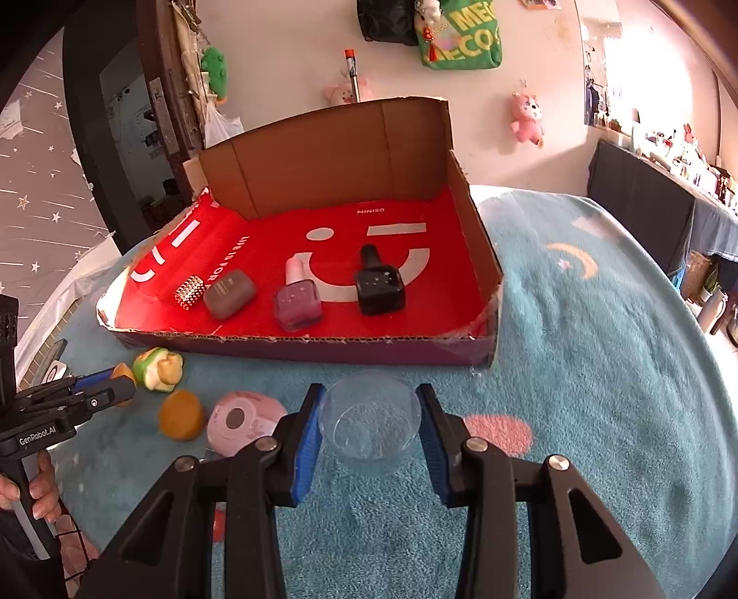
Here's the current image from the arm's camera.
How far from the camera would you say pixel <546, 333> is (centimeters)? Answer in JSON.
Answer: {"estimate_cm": 17.3}
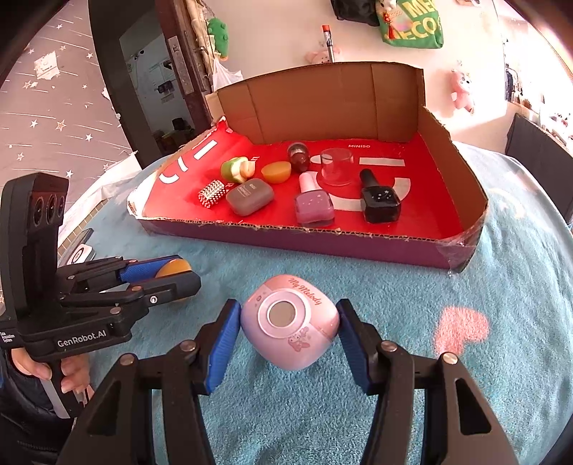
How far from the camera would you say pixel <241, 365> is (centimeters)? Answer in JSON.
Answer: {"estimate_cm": 12.9}
